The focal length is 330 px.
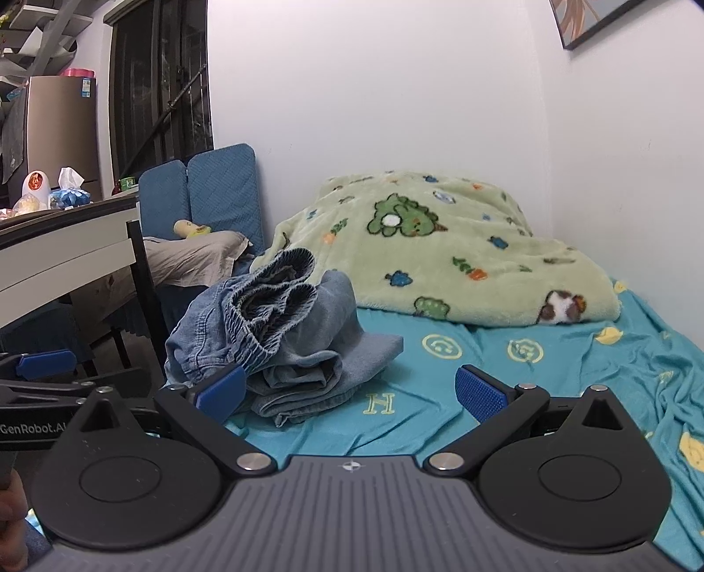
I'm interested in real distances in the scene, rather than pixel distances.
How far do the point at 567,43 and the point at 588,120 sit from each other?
0.269 metres

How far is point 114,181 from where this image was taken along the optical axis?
1.531 m

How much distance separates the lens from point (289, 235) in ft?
3.020

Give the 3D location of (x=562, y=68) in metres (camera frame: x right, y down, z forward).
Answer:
(0.726, -0.756, 0.773)

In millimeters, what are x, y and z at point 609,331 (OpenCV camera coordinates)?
(454, 79, 447)

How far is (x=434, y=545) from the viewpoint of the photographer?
34 millimetres

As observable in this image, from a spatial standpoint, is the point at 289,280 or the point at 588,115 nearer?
the point at 289,280

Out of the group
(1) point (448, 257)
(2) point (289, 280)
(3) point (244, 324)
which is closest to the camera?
(3) point (244, 324)

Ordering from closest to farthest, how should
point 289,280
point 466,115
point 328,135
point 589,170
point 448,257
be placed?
1. point 289,280
2. point 448,257
3. point 589,170
4. point 466,115
5. point 328,135

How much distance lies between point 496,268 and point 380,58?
97.2 centimetres

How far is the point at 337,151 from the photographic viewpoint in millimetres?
1215

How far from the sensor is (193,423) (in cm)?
6.5

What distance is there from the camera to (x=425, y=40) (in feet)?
3.295

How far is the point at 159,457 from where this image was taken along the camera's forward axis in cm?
4.8

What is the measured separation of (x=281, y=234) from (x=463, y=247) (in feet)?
1.540

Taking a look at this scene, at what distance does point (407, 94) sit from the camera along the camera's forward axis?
1.097 meters

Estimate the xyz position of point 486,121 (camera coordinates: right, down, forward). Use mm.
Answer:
(512, -635, 1075)

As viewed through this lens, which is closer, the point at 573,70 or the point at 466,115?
the point at 573,70

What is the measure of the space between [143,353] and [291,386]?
1.330 meters

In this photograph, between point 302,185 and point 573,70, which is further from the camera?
point 302,185

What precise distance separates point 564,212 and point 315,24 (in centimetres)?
125.2

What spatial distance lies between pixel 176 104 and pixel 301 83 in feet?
2.395

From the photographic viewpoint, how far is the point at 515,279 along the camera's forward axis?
598 mm
